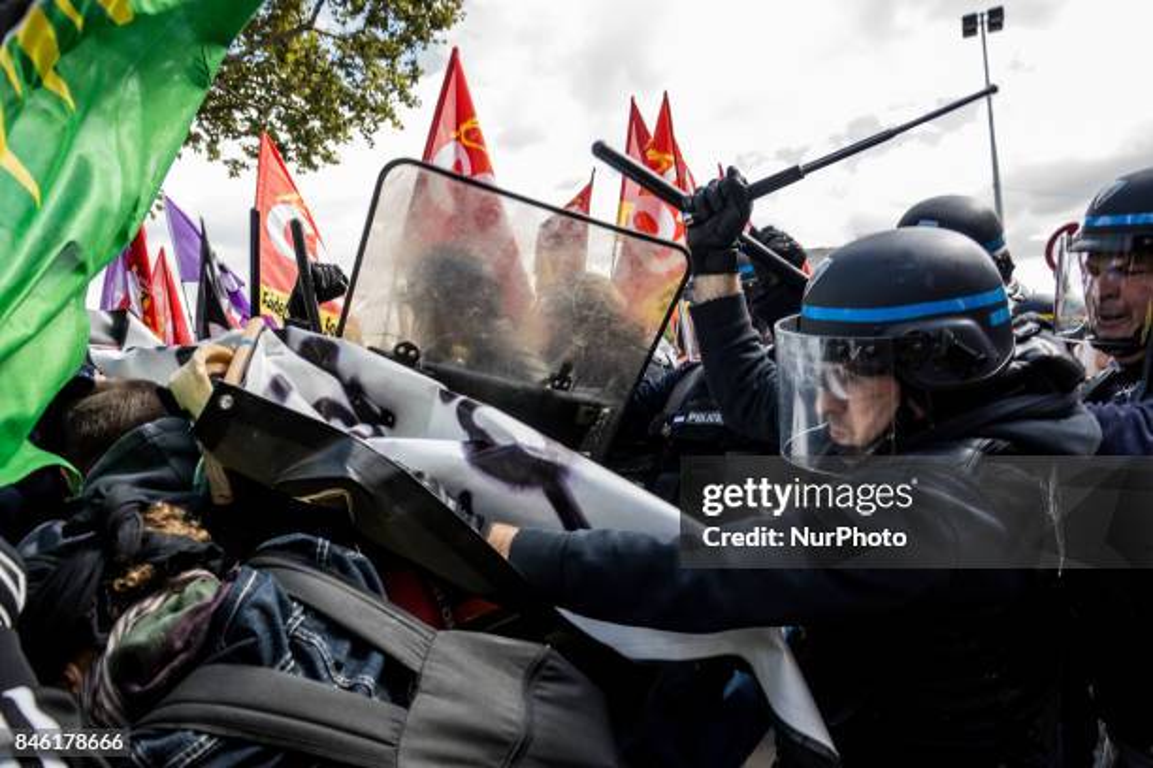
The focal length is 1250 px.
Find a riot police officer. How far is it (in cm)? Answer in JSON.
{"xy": [688, 396], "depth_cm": 264.9}
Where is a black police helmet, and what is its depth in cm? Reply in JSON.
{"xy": [914, 305], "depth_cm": 159.4}
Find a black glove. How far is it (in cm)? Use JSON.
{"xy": [718, 224], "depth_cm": 204.8}
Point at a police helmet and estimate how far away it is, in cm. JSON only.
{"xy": [965, 224], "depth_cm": 272.9}
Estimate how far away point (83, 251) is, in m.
1.501
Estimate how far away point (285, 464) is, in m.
1.402
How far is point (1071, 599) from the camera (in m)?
1.582
